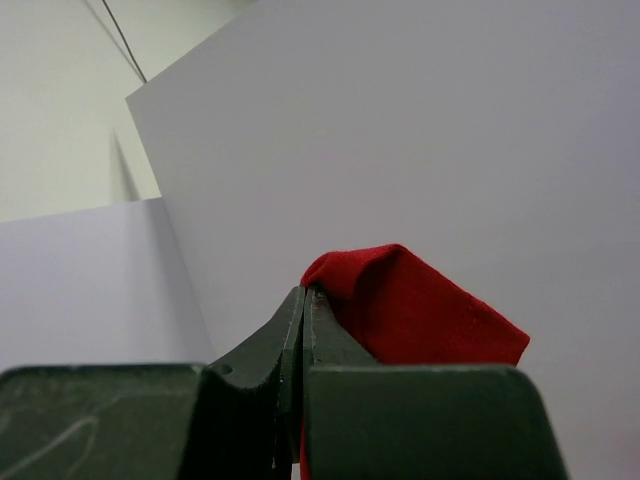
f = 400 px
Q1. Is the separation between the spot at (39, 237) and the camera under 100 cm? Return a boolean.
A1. true

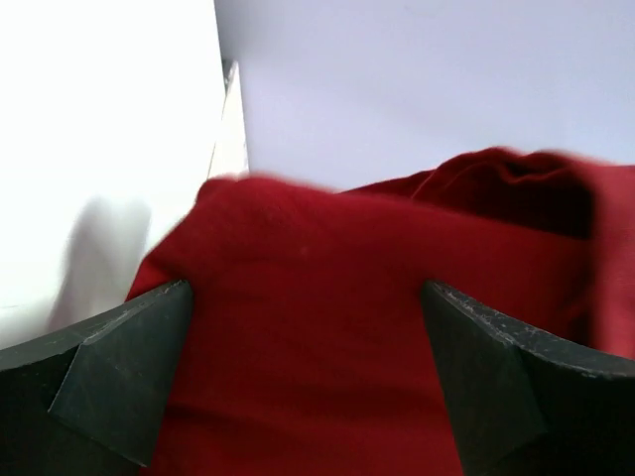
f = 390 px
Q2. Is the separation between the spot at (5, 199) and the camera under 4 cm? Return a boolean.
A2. false

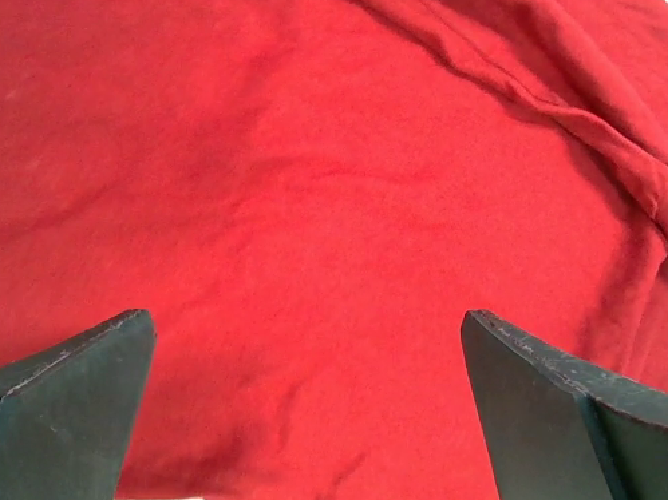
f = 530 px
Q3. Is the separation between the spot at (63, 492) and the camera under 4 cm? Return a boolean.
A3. false

